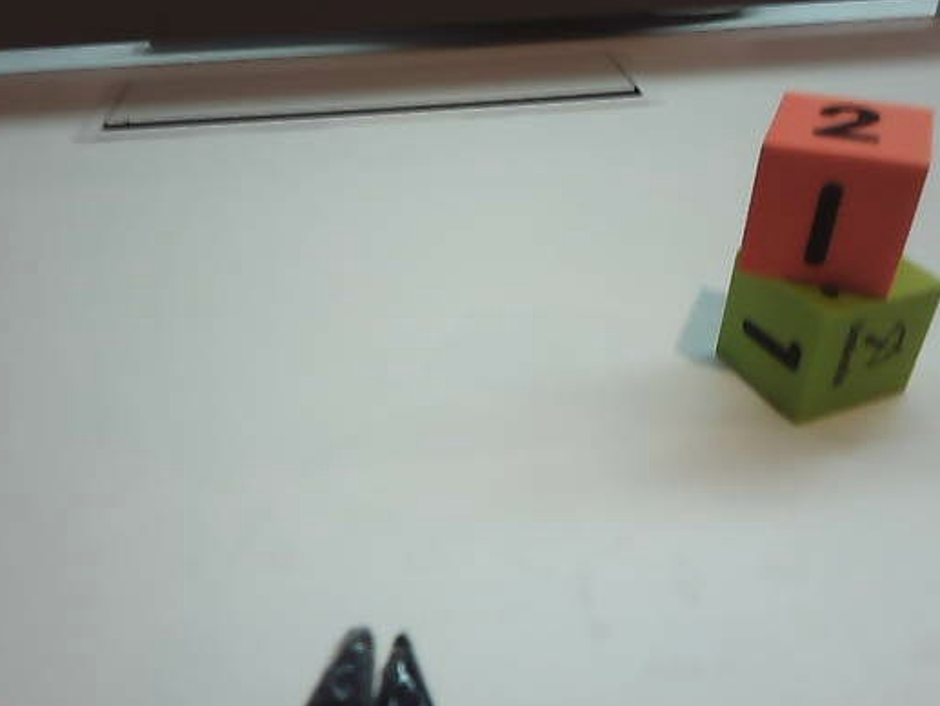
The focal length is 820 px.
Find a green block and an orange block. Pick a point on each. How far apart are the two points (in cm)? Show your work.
Green block: pixel (822, 352), depth ≈ 29.0 cm
Orange block: pixel (842, 164), depth ≈ 26.7 cm
Offset in the image plane ≈ 6.1 cm
Depth offset = 29.0 - 26.7 = 2.3 cm
Distance = √(offset in the image plane² + depth offset²) = √(6.1² + 2.3²) = 6.5 cm
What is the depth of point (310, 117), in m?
0.582
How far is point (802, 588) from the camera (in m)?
0.250
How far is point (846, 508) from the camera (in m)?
0.275
